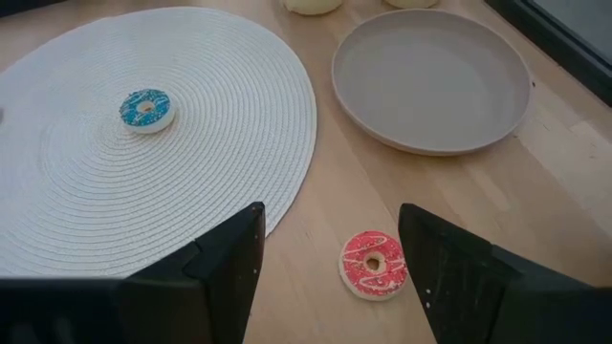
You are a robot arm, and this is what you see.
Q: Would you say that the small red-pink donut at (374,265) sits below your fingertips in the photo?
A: Yes.
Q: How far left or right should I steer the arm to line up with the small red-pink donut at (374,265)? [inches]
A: About 1.5 inches right, I think.
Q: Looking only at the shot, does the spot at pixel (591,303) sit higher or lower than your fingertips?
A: In the shot, the spot at pixel (591,303) appears lower than the fingertips.
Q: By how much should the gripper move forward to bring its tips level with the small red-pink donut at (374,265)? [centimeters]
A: 9.1 centimeters more.
